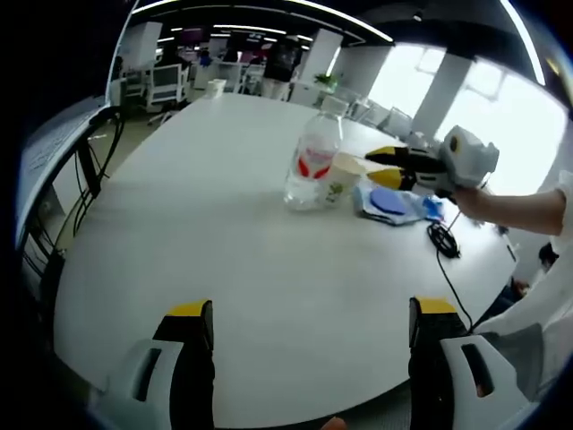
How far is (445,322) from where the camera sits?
2.67 inches

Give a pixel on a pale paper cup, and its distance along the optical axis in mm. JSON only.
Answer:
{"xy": [338, 179], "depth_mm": 297}

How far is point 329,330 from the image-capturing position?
0.185 metres

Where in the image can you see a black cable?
[446, 244]

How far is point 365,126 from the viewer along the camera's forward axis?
1.073 meters

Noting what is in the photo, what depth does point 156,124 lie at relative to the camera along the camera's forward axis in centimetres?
164.2

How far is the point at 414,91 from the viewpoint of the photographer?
2495 mm

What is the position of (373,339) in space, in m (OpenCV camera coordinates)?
(0.083, 0.143, 0.188)

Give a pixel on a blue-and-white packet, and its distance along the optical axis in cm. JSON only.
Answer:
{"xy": [390, 202], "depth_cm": 40.7}

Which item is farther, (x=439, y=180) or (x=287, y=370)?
(x=439, y=180)

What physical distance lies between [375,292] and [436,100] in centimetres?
332.2

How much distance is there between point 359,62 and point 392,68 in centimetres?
154.9

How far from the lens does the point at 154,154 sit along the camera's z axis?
292 millimetres

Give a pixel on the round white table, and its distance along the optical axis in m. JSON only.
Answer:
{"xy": [224, 260], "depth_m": 0.205}

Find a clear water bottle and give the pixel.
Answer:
[309, 166]

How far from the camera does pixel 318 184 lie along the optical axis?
0.279m

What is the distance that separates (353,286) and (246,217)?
17.5 centimetres

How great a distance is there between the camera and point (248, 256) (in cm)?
22.0

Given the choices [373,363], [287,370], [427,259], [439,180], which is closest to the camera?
[287,370]

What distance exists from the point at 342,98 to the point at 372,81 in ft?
6.047

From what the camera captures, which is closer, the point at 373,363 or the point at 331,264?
the point at 373,363

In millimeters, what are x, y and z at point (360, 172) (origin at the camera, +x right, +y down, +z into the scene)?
(91, -79, 296)
